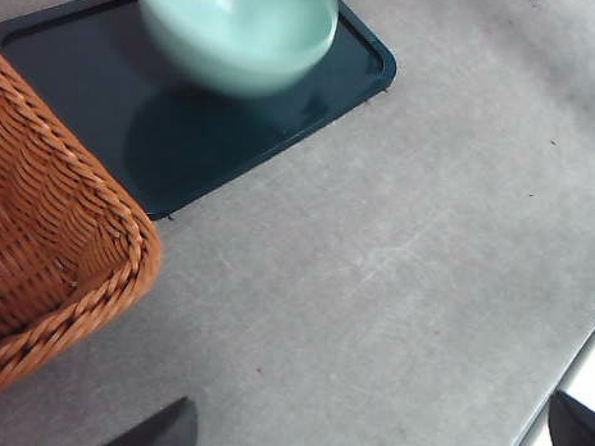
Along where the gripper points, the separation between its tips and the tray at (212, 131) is 30 centimeters.
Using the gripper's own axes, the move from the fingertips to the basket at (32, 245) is 19 centimeters left, 3 centimeters down and 20 centimeters forward.
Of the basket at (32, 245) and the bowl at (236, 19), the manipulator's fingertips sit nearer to the basket.
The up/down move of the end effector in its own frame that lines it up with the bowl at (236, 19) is 9 centimeters up.
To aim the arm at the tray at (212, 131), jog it 11 centimeters left and 2 centimeters up.
